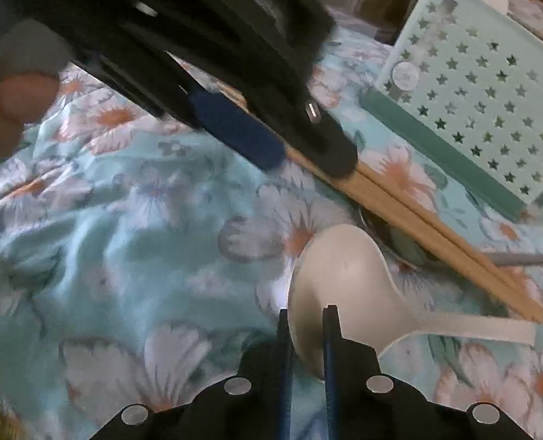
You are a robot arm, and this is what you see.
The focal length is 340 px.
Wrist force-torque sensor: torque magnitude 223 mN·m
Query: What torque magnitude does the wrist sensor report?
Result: 223 mN·m
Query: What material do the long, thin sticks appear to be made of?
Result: Wood
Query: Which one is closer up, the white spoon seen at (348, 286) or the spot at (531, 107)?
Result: white spoon seen at (348, 286)
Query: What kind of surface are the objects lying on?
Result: A light blue floral cloth
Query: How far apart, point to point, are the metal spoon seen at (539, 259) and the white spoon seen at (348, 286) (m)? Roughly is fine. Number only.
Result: 0.19
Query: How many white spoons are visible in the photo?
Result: There is one white spoon.
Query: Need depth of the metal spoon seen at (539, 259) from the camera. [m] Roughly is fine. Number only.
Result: 0.20
